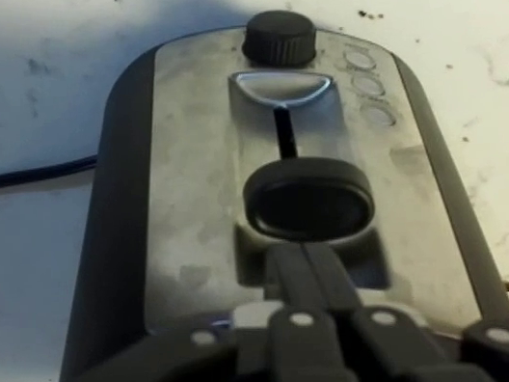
The black knob located at <279, 40> is approximately 0.027 meters in width.
